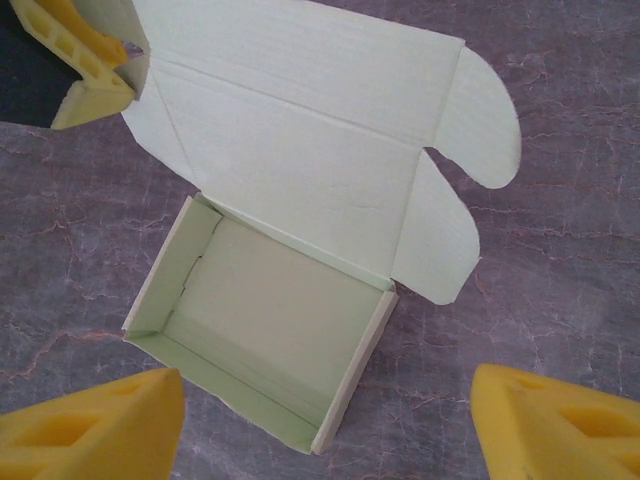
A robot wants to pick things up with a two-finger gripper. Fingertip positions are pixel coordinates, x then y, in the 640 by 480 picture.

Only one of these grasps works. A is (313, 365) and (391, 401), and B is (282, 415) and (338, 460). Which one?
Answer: A

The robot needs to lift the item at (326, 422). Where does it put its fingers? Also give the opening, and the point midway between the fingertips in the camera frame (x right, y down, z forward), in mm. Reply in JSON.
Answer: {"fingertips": [[339, 353], [380, 376]], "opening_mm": 30, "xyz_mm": [23, 82, 249]}

